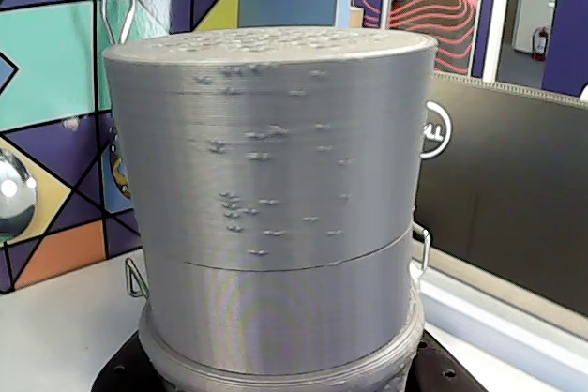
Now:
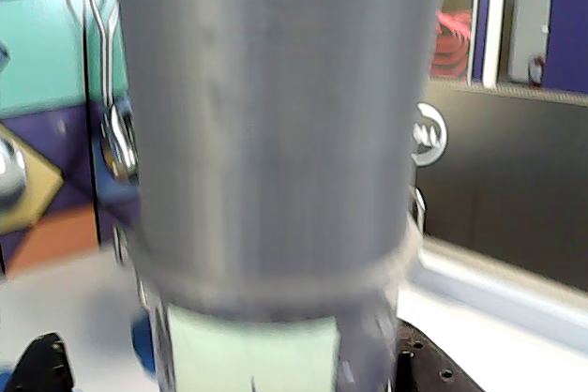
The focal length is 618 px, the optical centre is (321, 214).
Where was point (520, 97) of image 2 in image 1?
[524, 95]
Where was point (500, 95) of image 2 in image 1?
[503, 92]
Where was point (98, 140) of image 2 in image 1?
[107, 153]
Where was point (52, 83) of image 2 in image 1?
[60, 97]
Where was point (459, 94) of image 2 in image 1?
[463, 88]
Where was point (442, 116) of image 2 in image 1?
[446, 111]
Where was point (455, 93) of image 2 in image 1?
[458, 87]
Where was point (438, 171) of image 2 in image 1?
[440, 165]
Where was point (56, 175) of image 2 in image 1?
[63, 186]
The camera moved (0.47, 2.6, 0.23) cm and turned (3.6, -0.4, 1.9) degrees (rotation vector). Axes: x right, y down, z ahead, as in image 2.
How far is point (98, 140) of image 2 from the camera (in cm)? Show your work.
Same point in image 1: (107, 153)
Lens distortion: too large to triangulate
Depth ≈ 27.6 cm
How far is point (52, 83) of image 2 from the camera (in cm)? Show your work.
Same point in image 1: (60, 97)
Lens distortion: too large to triangulate
Depth ≈ 25.7 cm
